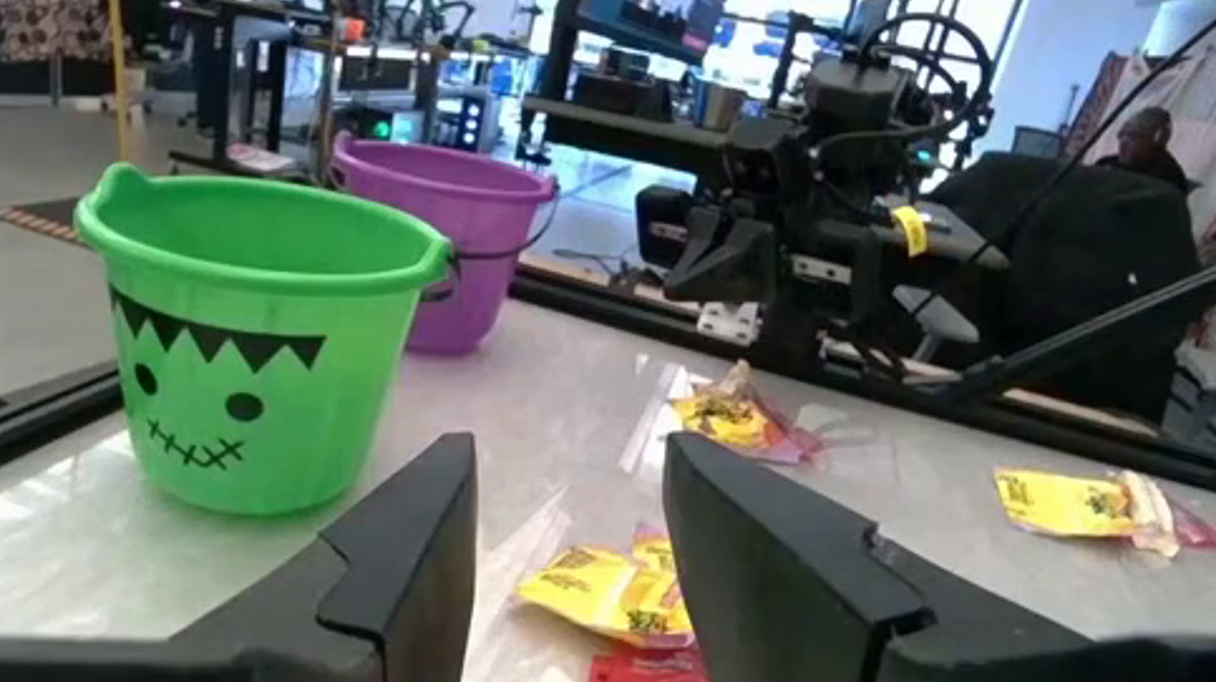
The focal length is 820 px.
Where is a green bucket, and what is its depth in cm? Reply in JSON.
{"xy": [258, 396], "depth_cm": 36.0}
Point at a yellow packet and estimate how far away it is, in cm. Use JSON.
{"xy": [1076, 507], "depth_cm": 52.0}
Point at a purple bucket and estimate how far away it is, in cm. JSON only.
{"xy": [467, 192], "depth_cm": 55.8}
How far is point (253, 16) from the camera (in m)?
4.08
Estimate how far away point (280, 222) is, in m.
0.47
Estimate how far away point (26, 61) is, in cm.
450.5
